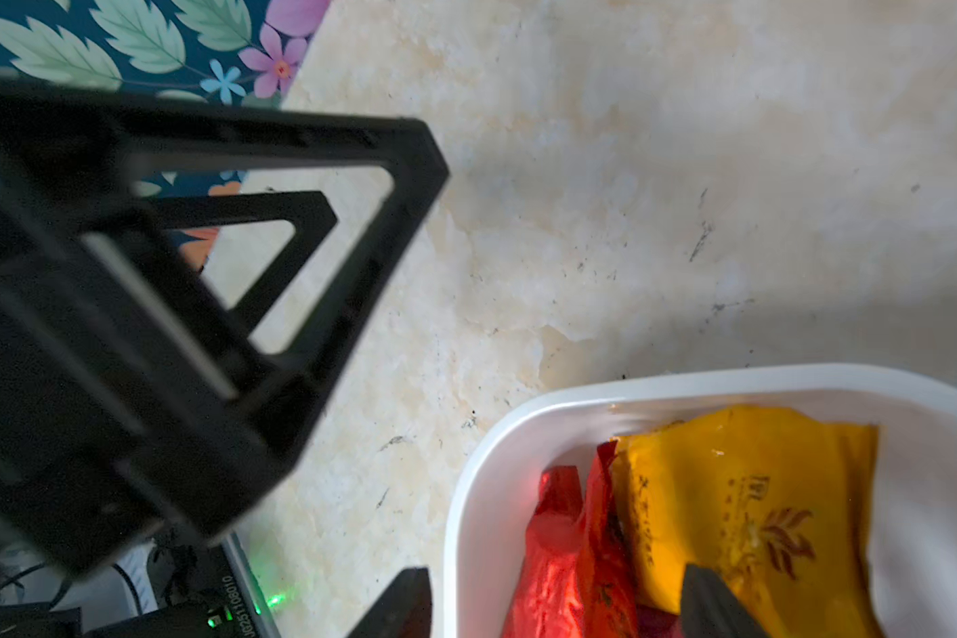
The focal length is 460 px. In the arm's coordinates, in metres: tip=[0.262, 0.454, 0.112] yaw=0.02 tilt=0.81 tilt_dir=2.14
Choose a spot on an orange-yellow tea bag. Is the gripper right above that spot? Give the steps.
Orange-yellow tea bag: pixel (744, 489)
Spot straight below the gripper: (625, 539)
Offset right in the image ~ 0.038 m
Offset up in the image ~ 0.018 m
Image right, in the arm's axes = (cos(yaw), sin(yaw)) = (cos(0.02), sin(0.02)) = (1.000, 0.020)
Image up, in the arm's axes = (-sin(yaw), cos(yaw)) = (-0.020, 1.000)
Move = offset right * image right + offset up * image up = 0.038 * (1.000, 0.020) + 0.018 * (-0.020, 1.000) = (0.038, 0.019) m
New position = tip + move = (0.262, 0.454) + (0.038, 0.019) = (0.300, 0.473) m
Length of the move = sqrt(0.038**2 + 0.019**2) = 0.042 m
Lined up (within 0.02 m)? 0.042 >= 0.02, so no
